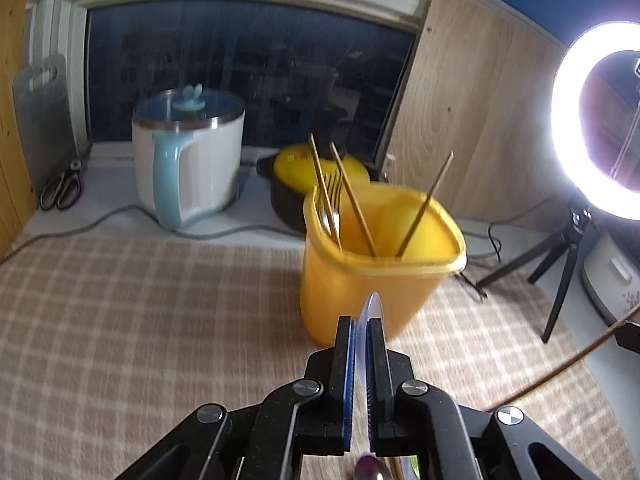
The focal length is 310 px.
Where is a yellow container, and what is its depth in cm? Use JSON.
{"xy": [338, 281], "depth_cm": 24.4}
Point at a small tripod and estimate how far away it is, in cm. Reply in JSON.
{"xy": [564, 240], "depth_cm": 37.6}
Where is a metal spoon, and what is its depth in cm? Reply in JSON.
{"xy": [371, 476], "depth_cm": 21.4}
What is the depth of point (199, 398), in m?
0.235
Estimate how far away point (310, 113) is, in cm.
55.0
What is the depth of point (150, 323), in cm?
26.9
